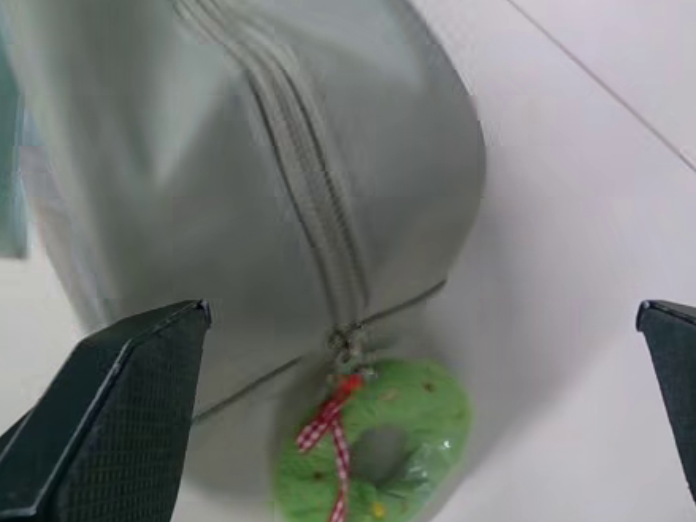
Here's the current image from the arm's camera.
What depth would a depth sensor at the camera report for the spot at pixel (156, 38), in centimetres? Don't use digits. twelve centimetres
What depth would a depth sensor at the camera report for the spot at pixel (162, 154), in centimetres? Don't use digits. eleven centimetres
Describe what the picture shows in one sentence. A grayish-green zippered pouch with a green ring-shaped charm and a red-and-white checked ribbon lies on a white surface, with two dark gripper fingers at the edges of the view.
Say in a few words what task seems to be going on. Reaching toward a zippered pouch
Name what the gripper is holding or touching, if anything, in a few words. Nothing appears to be held
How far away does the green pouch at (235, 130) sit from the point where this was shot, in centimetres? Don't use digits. twelve centimetres
